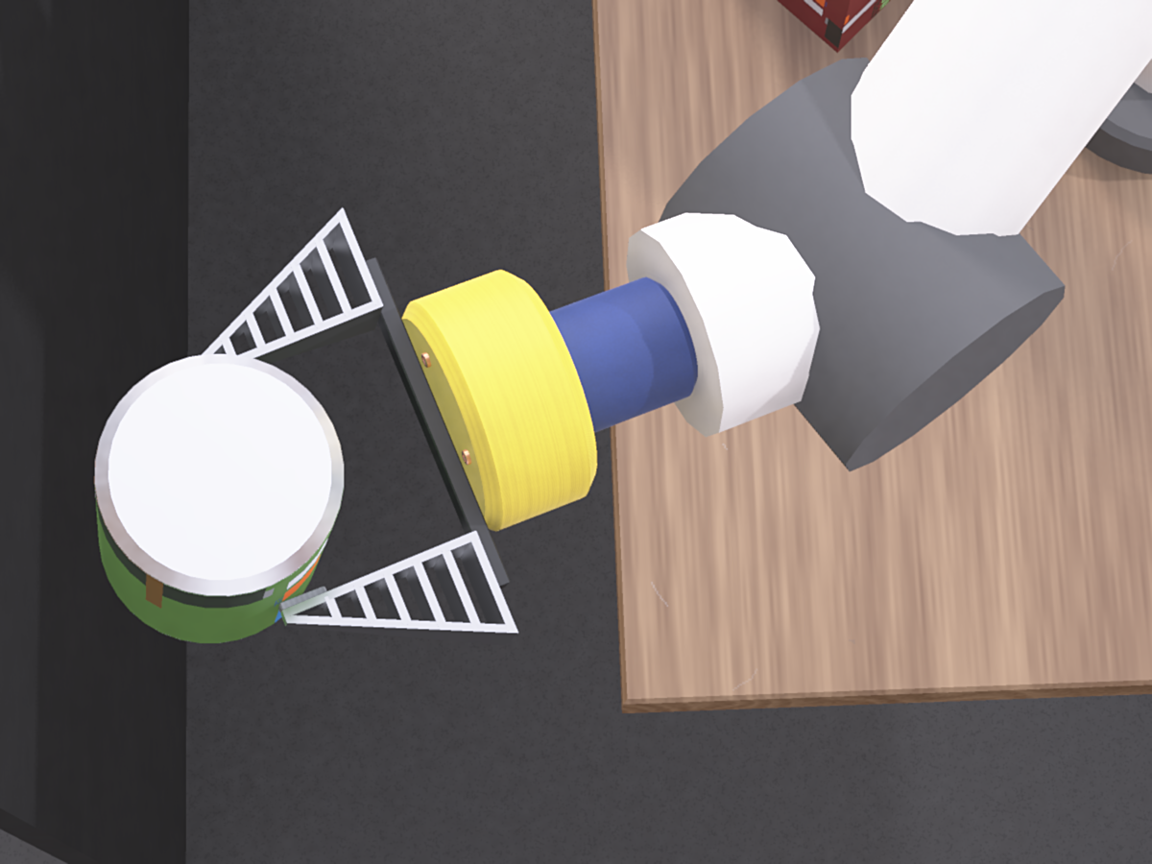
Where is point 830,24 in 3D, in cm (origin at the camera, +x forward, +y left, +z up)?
(119.3, -12.1, 19.3)

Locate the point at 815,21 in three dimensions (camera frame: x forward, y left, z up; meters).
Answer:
(1.204, -0.115, 0.196)

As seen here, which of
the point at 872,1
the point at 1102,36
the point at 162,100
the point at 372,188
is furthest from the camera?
the point at 372,188

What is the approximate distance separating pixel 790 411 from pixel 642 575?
0.104 m

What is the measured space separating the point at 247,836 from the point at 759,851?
40.0cm

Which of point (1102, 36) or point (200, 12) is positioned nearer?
point (1102, 36)

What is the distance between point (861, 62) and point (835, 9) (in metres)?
0.335

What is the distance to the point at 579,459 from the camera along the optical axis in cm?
80.1

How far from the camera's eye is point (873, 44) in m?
1.215

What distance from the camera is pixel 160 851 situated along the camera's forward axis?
72.45 inches

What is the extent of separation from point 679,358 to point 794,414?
1.152 ft

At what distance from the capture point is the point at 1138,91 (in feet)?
3.841

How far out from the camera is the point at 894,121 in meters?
0.811

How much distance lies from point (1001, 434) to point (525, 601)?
0.894 metres

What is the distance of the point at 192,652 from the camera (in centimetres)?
200.4

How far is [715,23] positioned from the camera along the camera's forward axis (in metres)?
1.218

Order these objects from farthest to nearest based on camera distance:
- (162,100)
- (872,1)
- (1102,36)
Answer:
(162,100) → (872,1) → (1102,36)

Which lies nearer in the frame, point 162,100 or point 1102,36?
point 1102,36

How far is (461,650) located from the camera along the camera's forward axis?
6.577 feet

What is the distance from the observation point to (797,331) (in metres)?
0.816

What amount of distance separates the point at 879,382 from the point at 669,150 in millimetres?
411

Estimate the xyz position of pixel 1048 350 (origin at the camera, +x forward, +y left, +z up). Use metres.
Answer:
(1.174, -0.220, 0.038)
